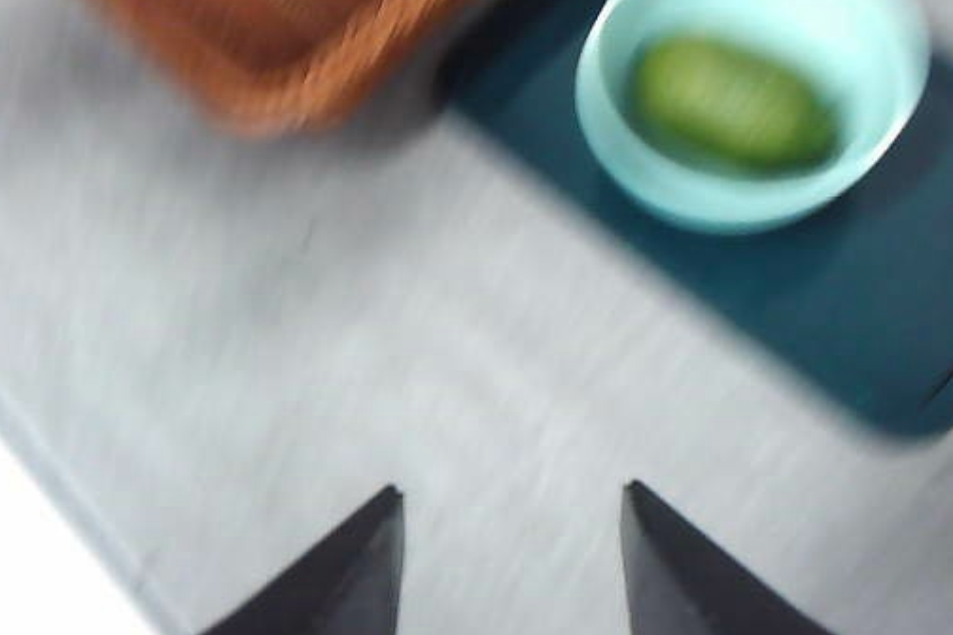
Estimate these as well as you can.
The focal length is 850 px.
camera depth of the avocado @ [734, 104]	32.5 cm
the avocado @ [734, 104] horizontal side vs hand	Right
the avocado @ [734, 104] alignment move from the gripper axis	8.6 cm right, 2.6 cm up
